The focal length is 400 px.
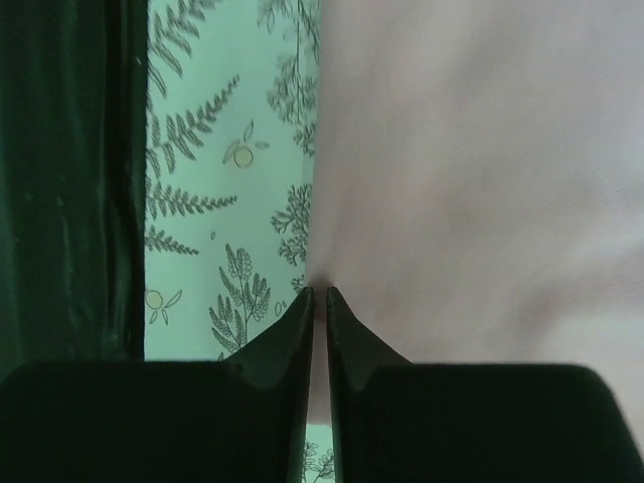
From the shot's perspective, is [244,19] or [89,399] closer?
[89,399]

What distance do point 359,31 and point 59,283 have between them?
0.528 feet

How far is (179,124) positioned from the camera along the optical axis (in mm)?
147

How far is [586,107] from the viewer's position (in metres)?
0.129

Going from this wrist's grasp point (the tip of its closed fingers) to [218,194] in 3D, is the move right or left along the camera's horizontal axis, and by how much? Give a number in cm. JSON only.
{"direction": "left", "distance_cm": 3.9}

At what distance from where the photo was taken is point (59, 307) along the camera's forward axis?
0.577 ft

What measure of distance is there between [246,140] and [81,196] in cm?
7.5

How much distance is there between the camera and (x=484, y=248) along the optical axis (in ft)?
0.474

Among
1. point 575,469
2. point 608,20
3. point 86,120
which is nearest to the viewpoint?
point 575,469

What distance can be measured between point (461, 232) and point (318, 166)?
0.057 meters

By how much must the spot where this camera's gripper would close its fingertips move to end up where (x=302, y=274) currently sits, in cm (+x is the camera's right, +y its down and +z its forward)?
(-0.7, -0.8, 0.7)

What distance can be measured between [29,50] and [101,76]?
2.9 cm

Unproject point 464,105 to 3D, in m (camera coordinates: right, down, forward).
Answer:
(0.048, -0.048, 0.133)

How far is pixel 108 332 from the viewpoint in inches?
6.95

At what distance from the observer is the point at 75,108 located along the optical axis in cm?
15.2

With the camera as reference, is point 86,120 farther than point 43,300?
No

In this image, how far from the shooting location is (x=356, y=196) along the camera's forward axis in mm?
146

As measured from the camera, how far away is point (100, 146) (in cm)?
15.6

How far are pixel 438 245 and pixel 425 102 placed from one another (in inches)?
2.00

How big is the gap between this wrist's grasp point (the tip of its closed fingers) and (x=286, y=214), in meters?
0.033

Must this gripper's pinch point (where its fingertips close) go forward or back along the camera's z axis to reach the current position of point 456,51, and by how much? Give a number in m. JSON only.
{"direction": "back", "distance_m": 0.020}

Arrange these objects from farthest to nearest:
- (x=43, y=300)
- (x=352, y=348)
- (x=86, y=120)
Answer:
(x=43, y=300)
(x=86, y=120)
(x=352, y=348)

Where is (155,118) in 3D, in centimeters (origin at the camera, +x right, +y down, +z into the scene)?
(-6.3, -4.8, 14.8)

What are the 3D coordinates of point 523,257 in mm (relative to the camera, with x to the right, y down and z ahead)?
(73, 4, 143)

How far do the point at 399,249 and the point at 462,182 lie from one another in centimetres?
3.2

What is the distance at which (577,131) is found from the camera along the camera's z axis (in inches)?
5.16
